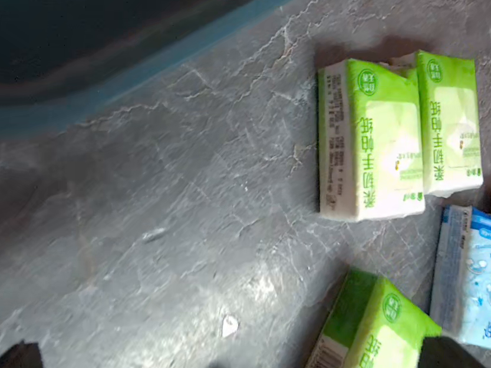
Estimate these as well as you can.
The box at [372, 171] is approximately 53 mm in width.
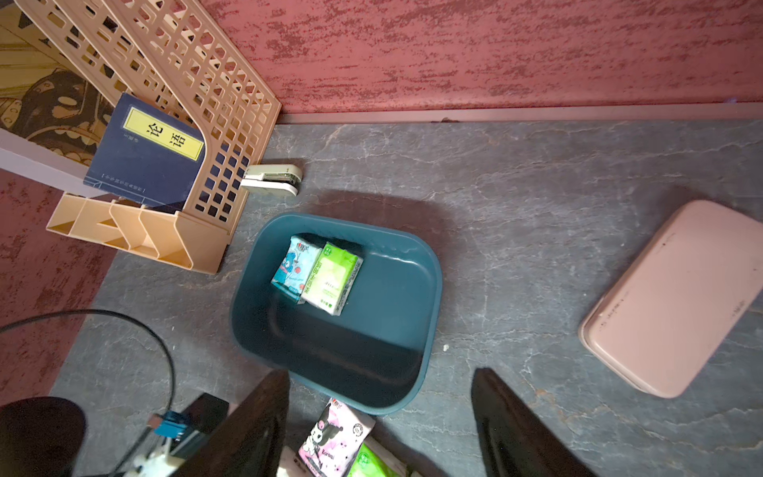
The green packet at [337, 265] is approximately 54 mm in width.
